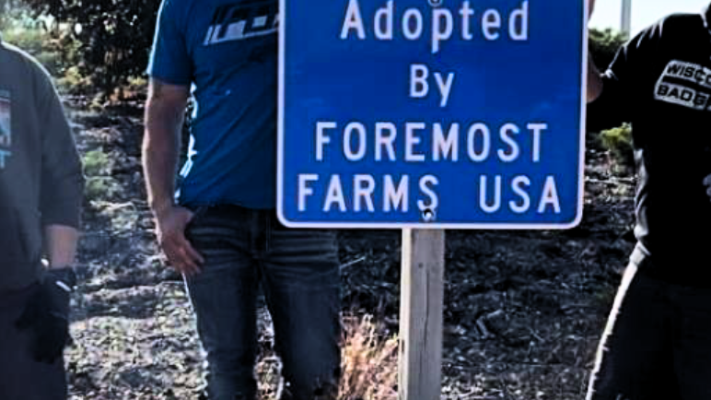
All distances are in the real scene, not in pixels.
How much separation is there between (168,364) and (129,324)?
2.15ft

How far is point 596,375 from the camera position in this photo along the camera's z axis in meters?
3.96

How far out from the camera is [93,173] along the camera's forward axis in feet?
29.3

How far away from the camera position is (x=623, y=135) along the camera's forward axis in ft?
31.9

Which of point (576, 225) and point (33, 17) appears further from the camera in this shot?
point (33, 17)

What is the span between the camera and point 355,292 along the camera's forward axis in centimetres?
664

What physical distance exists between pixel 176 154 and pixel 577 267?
365 cm

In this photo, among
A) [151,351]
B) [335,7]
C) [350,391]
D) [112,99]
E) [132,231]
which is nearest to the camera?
[335,7]

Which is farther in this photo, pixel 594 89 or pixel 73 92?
pixel 73 92

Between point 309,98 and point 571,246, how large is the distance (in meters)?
4.39

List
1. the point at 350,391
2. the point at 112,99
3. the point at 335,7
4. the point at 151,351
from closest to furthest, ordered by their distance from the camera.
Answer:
the point at 335,7 < the point at 350,391 < the point at 151,351 < the point at 112,99

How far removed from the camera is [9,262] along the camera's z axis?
3529 mm

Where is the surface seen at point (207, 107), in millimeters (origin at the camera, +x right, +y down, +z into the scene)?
(-357, -223, 3759)

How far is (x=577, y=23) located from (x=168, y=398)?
239 centimetres

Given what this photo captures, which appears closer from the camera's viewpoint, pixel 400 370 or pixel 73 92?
pixel 400 370

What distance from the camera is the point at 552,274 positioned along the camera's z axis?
702cm

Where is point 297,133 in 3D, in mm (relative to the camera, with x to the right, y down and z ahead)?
(-125, -142, 3320)

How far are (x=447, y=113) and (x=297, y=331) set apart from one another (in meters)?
0.75

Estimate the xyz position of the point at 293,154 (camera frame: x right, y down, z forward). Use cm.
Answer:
(-13, -10, 332)

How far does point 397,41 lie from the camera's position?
131 inches

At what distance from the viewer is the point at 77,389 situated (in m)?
5.35

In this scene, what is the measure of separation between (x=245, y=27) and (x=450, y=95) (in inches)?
23.6

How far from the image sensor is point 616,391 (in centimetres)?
390
